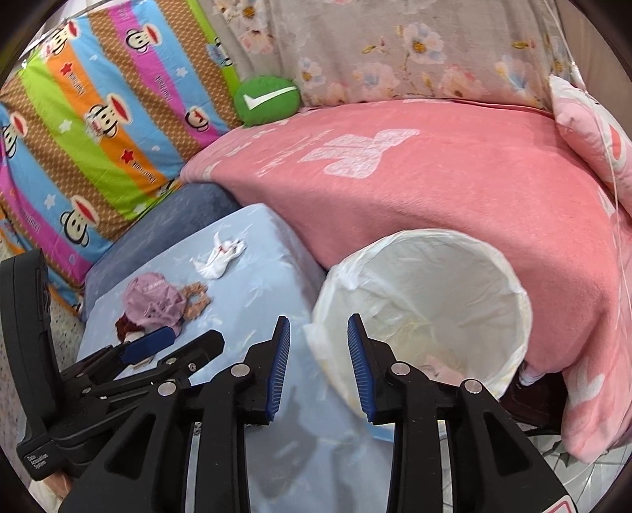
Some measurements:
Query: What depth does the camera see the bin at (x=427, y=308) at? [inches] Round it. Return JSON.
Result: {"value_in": 16}
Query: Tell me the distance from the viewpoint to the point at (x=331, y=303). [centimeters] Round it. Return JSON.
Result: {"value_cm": 28}
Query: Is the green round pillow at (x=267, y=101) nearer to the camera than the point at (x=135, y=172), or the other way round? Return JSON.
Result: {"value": "point at (x=135, y=172)"}
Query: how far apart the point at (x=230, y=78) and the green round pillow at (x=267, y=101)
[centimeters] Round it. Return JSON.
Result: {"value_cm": 27}
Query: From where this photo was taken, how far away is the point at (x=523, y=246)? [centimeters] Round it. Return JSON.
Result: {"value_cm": 23}
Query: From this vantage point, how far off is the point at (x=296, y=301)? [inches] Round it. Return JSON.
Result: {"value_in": 13}
